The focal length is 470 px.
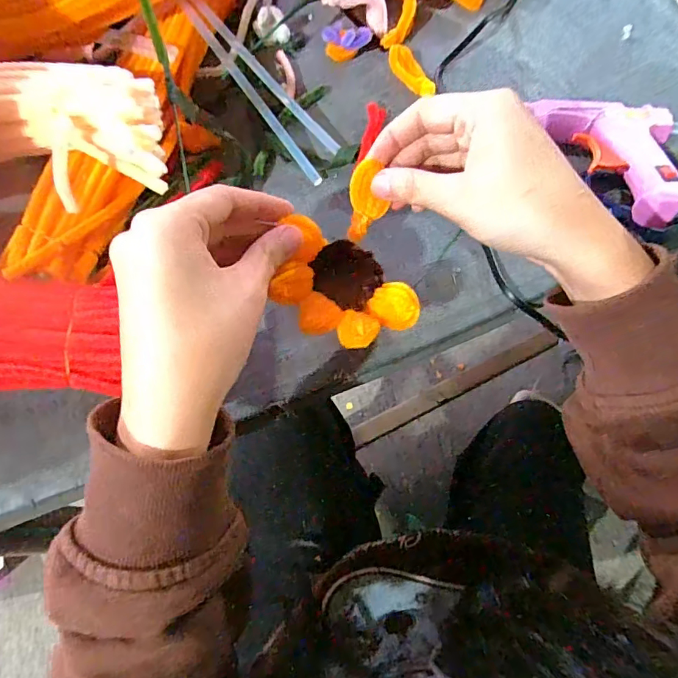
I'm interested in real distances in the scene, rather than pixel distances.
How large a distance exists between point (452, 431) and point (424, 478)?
119mm

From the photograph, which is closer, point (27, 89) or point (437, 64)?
point (27, 89)

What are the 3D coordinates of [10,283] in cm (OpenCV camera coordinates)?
(-18.1, -3.0, 25.7)

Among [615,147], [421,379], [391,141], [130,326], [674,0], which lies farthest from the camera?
[421,379]

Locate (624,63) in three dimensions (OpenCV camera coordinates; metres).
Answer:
(0.224, -0.216, 0.366)

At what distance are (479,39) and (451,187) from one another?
23.0 centimetres

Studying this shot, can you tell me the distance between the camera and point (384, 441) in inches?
39.27

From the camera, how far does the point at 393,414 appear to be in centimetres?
86.1

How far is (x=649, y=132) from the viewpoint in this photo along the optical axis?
314 millimetres

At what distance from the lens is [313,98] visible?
36.5 centimetres

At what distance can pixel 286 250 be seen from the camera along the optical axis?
0.808 ft

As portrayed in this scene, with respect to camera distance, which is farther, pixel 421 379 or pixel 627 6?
pixel 421 379

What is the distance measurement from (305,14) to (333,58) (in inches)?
2.29

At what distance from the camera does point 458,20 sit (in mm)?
396

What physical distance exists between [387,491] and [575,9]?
33.67 inches

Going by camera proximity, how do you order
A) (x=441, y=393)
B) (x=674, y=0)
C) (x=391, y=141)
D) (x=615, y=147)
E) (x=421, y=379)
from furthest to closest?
(x=421, y=379) > (x=441, y=393) > (x=674, y=0) > (x=615, y=147) > (x=391, y=141)

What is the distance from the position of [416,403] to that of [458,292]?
0.592 m

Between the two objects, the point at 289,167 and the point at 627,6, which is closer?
the point at 289,167

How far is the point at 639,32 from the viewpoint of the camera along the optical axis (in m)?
0.371

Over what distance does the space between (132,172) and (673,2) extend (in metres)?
0.435

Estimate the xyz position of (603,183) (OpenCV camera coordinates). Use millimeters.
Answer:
(186, -109, 328)

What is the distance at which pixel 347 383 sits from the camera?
29.0cm

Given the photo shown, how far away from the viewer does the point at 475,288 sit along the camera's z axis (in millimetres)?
307
